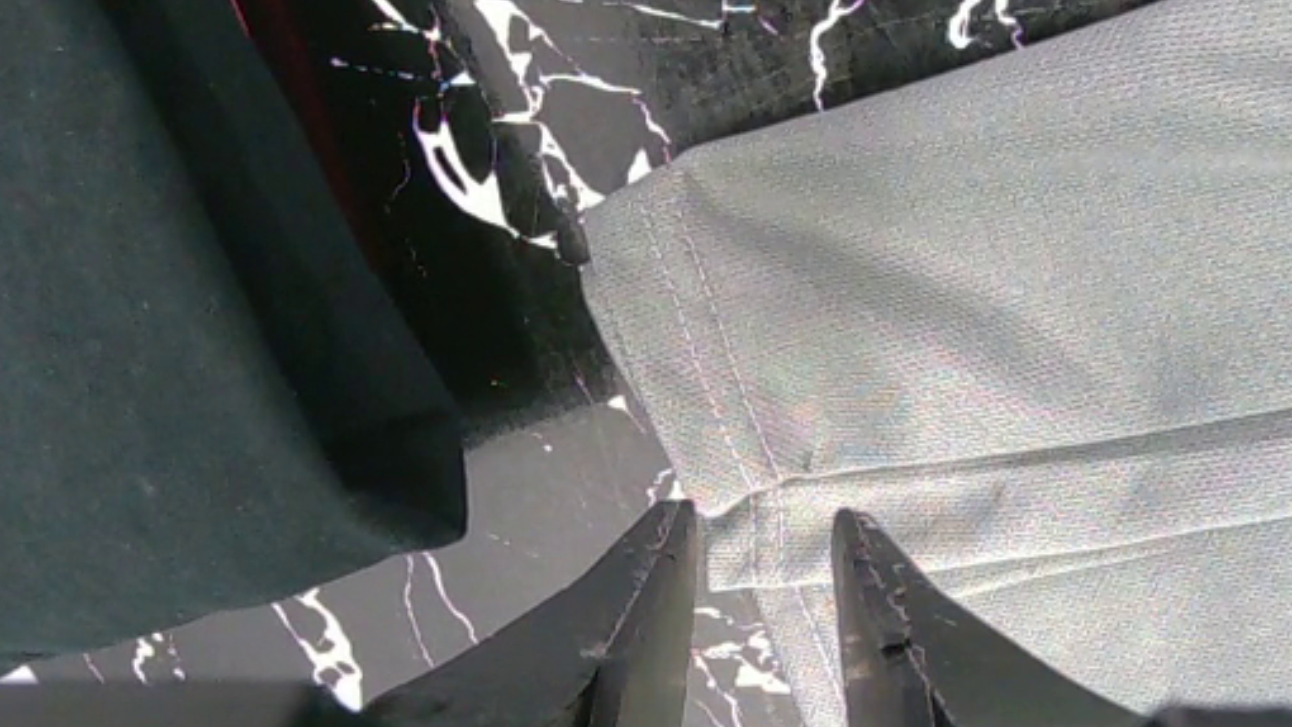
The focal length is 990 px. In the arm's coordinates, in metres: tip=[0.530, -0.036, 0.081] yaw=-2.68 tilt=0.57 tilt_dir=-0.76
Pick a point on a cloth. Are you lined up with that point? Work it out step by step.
Cloth: at (1169, 312)
Going straight down, the gripper lands at: (817, 430)
Gap right in the image ≈ 0.063 m
Gap up in the image ≈ 0.024 m
Image right, in the arm's axes = (cos(yaw), sin(yaw)) = (cos(-2.68), sin(-2.68)) = (-0.895, -0.445)
Image up, in the arm's axes = (-sin(yaw), cos(yaw)) = (0.445, -0.895)
Move = gap right × image right + gap up × image up = 0.063 × (-0.895, -0.445) + 0.024 × (0.445, -0.895) = (-0.046, -0.050) m
Target = tip + move = (0.530, -0.036) + (-0.046, -0.050) = (0.484, -0.086) m
Length of the move = √((-0.046)² + (-0.050)²) = 0.068 m
Lined up (within 0.02 m)? 0.068 ≥ 0.02, so no
